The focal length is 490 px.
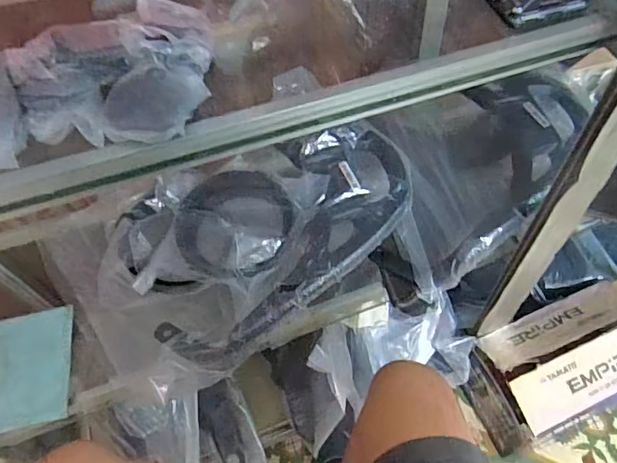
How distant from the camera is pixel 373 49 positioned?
2.647 feet

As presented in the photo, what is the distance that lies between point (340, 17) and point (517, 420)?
0.74 m

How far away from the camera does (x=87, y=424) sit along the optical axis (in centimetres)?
100.1

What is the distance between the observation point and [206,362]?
600 mm

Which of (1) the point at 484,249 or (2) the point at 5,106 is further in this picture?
(1) the point at 484,249

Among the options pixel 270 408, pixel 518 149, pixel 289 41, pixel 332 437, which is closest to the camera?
pixel 518 149

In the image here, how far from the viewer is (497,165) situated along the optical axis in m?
0.69

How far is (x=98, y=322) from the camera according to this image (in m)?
0.67

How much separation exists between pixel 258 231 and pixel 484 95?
0.41 m

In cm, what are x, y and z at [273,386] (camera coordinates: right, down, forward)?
(-6.5, 31.1, 98.6)

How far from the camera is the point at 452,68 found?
38.6 cm

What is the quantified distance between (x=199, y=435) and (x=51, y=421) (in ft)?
1.05

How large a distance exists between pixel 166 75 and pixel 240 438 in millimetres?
745

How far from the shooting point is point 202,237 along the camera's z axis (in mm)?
690

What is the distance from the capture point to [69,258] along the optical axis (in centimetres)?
74.1

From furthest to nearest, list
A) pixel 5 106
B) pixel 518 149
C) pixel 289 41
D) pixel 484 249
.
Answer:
1. pixel 289 41
2. pixel 518 149
3. pixel 484 249
4. pixel 5 106

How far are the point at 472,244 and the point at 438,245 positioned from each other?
6.9 centimetres

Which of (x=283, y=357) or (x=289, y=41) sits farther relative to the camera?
(x=283, y=357)

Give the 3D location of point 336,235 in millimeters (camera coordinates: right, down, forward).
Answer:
(39, 6, 628)

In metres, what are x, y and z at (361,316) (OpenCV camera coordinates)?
(0.103, 0.159, 0.908)

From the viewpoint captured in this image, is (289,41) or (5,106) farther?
(289,41)

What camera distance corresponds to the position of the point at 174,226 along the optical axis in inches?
26.73

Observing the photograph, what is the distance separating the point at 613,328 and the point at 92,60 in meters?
0.91
